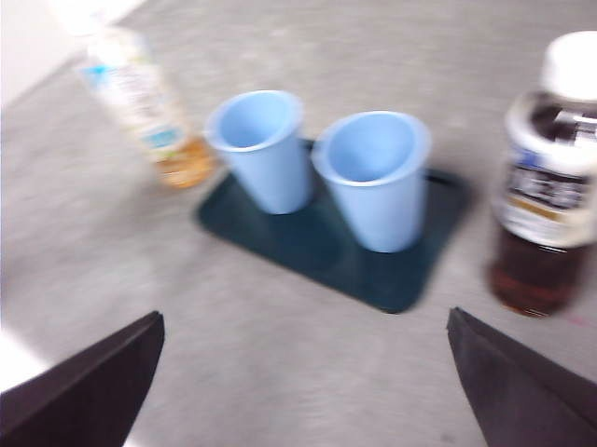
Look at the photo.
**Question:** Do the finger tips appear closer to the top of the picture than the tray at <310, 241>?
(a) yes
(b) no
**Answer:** b

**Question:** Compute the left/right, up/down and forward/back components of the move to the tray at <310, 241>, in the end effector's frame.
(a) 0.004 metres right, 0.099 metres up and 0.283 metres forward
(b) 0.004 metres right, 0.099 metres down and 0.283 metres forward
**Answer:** b

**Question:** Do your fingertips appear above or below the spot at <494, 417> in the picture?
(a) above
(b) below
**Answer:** a

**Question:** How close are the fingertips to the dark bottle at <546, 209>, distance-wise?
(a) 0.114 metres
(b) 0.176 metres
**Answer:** b

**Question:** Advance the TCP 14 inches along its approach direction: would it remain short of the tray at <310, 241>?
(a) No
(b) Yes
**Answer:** a

